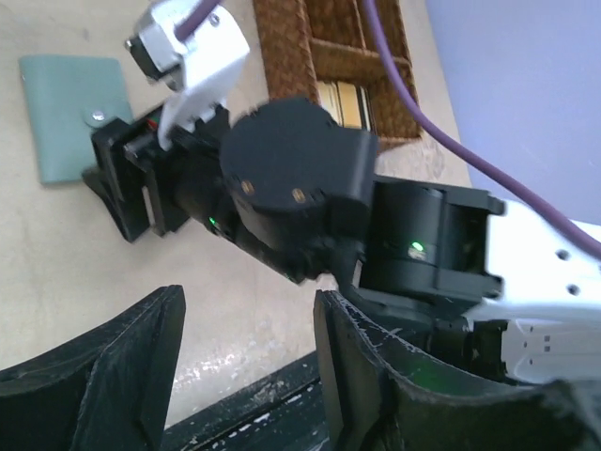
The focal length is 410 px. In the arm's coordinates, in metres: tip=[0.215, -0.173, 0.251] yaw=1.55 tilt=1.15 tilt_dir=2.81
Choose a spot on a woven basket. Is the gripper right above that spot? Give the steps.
Woven basket: at (317, 44)
Going straight down, the gripper lands at: (96, 305)
Error right in the image ≈ 0.198 m
Error up in the image ≈ 0.296 m
Image right, in the arm's axes = (cos(yaw), sin(yaw)) = (cos(1.55), sin(1.55)) = (0.021, 1.000)
Image up, in the arm's axes = (-sin(yaw), cos(yaw)) = (-1.000, 0.021)
Move = error right × image right + error up × image up = 0.198 × (0.021, 1.000) + 0.296 × (-1.000, 0.021) = (-0.292, 0.204) m
Goal = tip + move = (0.215, -0.173) + (-0.292, 0.204) = (-0.077, 0.031) m
Distance to move = √((-0.292)² + 0.204²) = 0.356 m
Lined up (within 0.02 m)? 0.356 ≥ 0.02, so no
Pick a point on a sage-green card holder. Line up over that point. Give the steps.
Sage-green card holder: at (74, 85)
Going straight down, the gripper lands at: (96, 305)
Error right in the image ≈ -0.038 m
Error up in the image ≈ 0.193 m
Image right, in the arm's axes = (cos(yaw), sin(yaw)) = (cos(1.55), sin(1.55)) = (0.021, 1.000)
Image up, in the arm's axes = (-sin(yaw), cos(yaw)) = (-1.000, 0.021)
Move = error right × image right + error up × image up = -0.038 × (0.021, 1.000) + 0.193 × (-1.000, 0.021) = (-0.194, -0.034) m
Goal = tip + move = (0.215, -0.173) + (-0.194, -0.034) = (0.021, -0.207) m
Distance to move = √((-0.194)² + (-0.034)²) = 0.197 m
Lined up before the move (within 0.02 m)? 0.197 ≥ 0.02, so no
